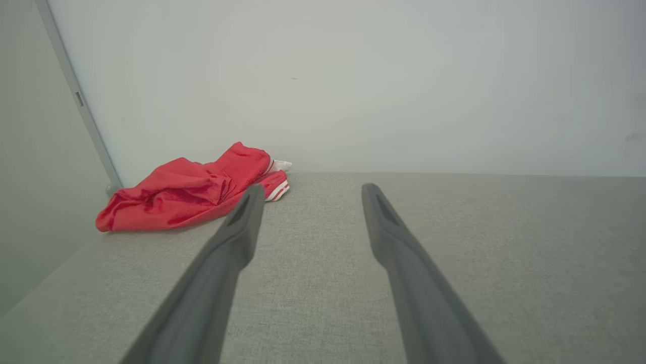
Next, the distance between point (52, 245) and point (518, 180). Report lengths in mm. Number only.
Answer: 1060
Check whether the distance from the camera to point (328, 325) exceeds 420 mm.
Answer: No.
Am I right that point (571, 227) is closer to the camera than point (314, 51), or not?
Answer: Yes.
Work out how far point (518, 180) is from the camera's viewpoint. Report lengths in mm. Number only.
Answer: 423
Point (296, 158) — depth in mm? Number only.
Answer: 690
Tell me the distance from the camera to point (52, 245). Report lengths in mm. Number only.
Answer: 591
how far away is point (545, 127) from the camera in this shot
Report lengths in mm. Number only.
Answer: 587
